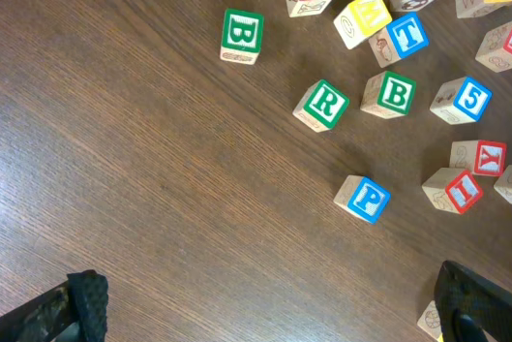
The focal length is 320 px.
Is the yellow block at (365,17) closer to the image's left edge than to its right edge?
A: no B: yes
A: no
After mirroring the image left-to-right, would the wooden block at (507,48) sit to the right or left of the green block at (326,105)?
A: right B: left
B: left
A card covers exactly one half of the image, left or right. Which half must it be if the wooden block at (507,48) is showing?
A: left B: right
A: left
